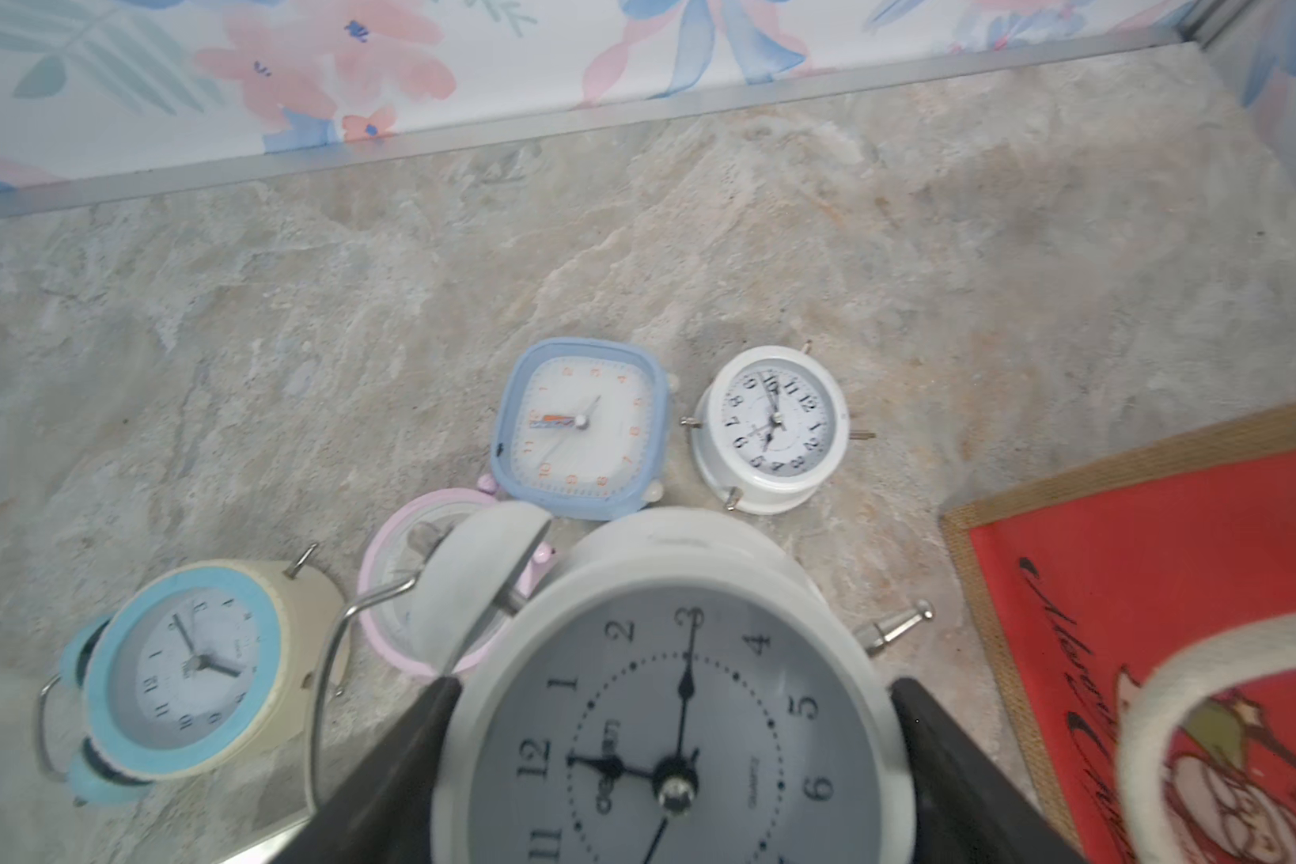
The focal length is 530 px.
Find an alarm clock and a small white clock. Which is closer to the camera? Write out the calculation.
Alarm clock: pixel (189, 671), depth ≈ 23.3 cm
Small white clock: pixel (769, 423), depth ≈ 30.0 cm
Comparison: 23.3 < 30.0
Closer to the camera: alarm clock
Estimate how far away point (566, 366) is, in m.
0.306
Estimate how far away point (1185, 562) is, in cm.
16.9
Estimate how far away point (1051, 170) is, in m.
0.429
